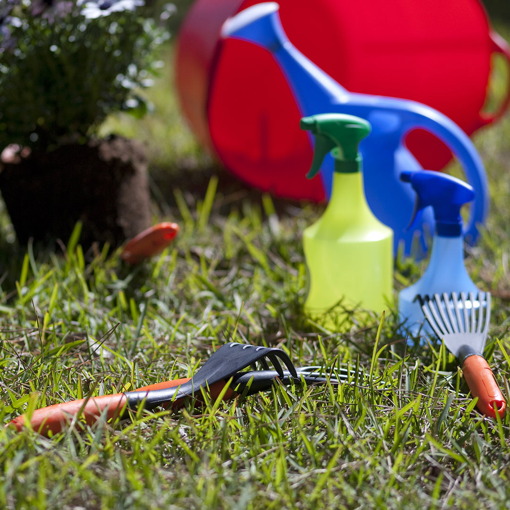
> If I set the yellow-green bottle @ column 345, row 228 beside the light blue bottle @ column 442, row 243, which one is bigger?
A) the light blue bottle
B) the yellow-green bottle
B)
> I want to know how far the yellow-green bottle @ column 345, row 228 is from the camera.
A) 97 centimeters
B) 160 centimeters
A)
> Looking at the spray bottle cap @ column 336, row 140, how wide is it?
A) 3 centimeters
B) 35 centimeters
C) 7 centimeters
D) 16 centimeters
C)
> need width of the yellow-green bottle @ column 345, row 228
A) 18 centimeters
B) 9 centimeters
B)
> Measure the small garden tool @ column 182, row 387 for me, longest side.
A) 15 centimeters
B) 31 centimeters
B)
